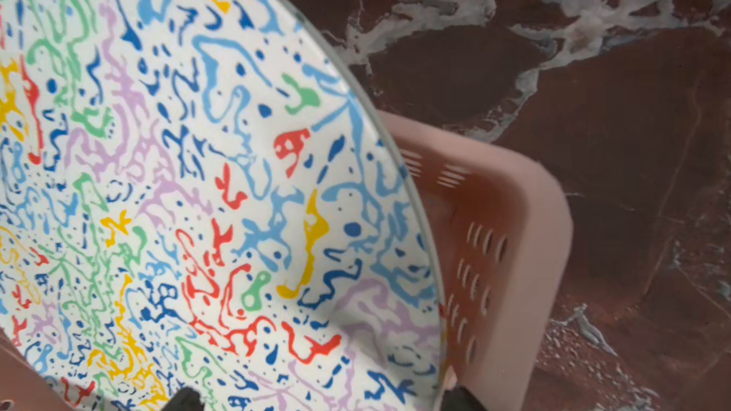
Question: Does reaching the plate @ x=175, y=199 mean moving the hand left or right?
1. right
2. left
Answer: 2

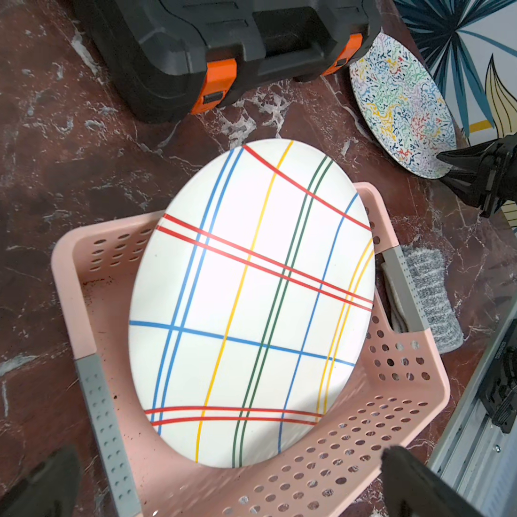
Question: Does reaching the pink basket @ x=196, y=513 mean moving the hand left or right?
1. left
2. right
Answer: 1

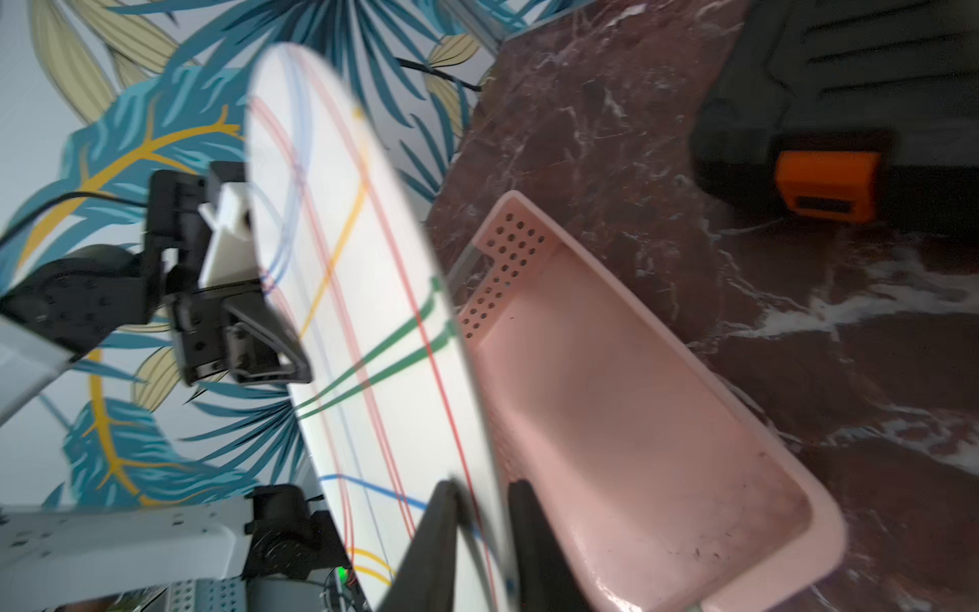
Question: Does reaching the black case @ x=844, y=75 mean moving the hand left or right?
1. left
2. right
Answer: 2

